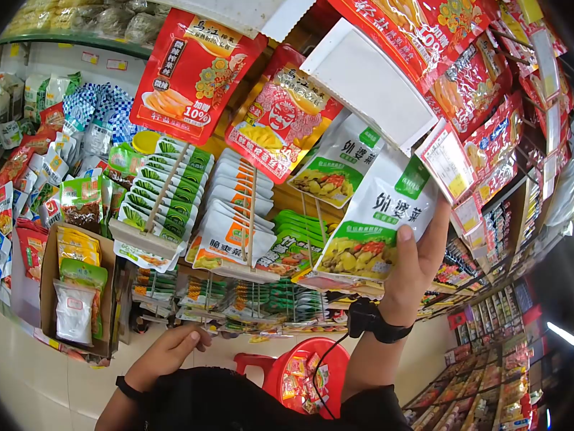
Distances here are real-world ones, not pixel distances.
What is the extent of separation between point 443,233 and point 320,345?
1149mm

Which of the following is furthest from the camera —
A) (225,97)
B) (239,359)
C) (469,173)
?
(239,359)

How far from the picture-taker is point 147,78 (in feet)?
0.574

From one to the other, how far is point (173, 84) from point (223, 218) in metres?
0.205

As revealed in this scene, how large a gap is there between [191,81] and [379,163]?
0.696ft

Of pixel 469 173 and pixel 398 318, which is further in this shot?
pixel 398 318

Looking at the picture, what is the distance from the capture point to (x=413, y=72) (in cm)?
11.5

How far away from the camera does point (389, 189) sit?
0.191 meters

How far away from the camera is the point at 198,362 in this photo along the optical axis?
102.7 cm

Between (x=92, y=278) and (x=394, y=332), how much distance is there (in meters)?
0.602

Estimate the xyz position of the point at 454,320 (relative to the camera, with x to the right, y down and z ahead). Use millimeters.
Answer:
(5683, 3535, 5224)

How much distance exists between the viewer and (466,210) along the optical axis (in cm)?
20.2

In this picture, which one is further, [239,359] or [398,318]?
[239,359]

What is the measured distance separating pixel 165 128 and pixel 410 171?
0.286 m

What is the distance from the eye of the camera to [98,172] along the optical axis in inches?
17.45

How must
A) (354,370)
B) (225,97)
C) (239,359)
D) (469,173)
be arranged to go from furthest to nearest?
(239,359), (354,370), (225,97), (469,173)

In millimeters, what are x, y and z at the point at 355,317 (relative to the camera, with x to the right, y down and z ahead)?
(99, 146, 285)

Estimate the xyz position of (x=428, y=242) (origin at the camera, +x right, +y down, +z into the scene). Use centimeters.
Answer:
(16.0, 3.0, 21.1)

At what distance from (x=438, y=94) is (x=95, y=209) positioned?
66.9 centimetres

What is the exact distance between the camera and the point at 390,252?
9.59 inches

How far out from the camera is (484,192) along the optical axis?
353 millimetres

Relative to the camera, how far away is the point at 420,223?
0.217 meters
